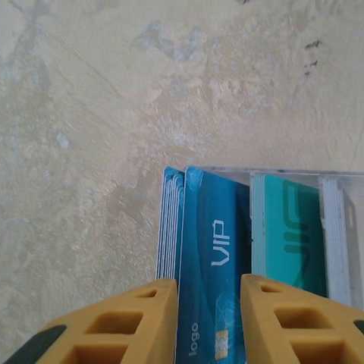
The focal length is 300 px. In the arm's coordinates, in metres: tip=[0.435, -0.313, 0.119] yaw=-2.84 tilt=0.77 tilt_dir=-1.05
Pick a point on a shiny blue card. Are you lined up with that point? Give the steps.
Shiny blue card: pixel (215, 242)
Spot straight below the gripper: (224, 282)
Gap right in the image ≈ -0.004 m
Gap up in the image ≈ 0.017 m
Image right, in the arm's axes = (cos(yaw), sin(yaw)) = (cos(-2.84), sin(-2.84)) = (-0.955, -0.297)
Image up, in the arm's axes = (-sin(yaw), cos(yaw)) = (0.297, -0.955)
Move = gap right × image right + gap up × image up = -0.004 × (-0.955, -0.297) + 0.017 × (0.297, -0.955) = (0.009, -0.015) m
New position = tip + move = (0.435, -0.313) + (0.009, -0.015) = (0.444, -0.328) m
Length of the move = √(0.009² + (-0.015)²) = 0.017 m
Lined up (within 0.02 m)? 0.017 < 0.02, so yes
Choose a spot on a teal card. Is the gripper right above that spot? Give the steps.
Teal card: pixel (287, 236)
Spot straight below the gripper: (224, 282)
Gap right in the image ≈ 0.028 m
Gap up in the image ≈ 0.020 m
Image right, in the arm's axes = (cos(yaw), sin(yaw)) = (cos(-2.84), sin(-2.84)) = (-0.955, -0.297)
Image up, in the arm's axes = (-sin(yaw), cos(yaw)) = (0.297, -0.955)
Move = gap right × image right + gap up × image up = 0.028 × (-0.955, -0.297) + 0.020 × (0.297, -0.955) = (-0.021, -0.027) m
New position = tip + move = (0.435, -0.313) + (-0.021, -0.027) = (0.414, -0.340) m
Length of the move = √((-0.021)² + (-0.027)²) = 0.034 m
Lined up (within 0.02 m)? 0.034 ≥ 0.02, so no
